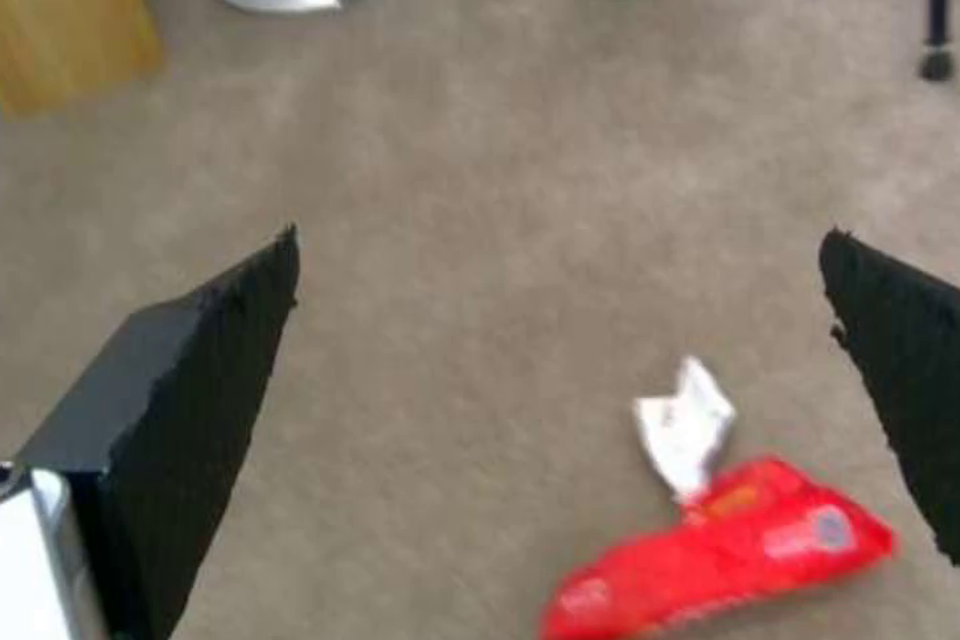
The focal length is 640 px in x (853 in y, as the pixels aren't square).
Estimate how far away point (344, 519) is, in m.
0.53
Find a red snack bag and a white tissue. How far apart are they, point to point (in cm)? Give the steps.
Red snack bag: at (768, 533), depth ≈ 43.4 cm
White tissue: at (684, 427), depth ≈ 50.3 cm
Offset in the image plane ≈ 5.6 cm
Depth offset = 50.3 - 43.4 = 6.9 cm
Distance = √(offset in the image plane² + depth offset²) = √(5.6² + 6.9²) = 8.9 cm
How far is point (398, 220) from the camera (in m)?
0.72
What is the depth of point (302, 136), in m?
0.83
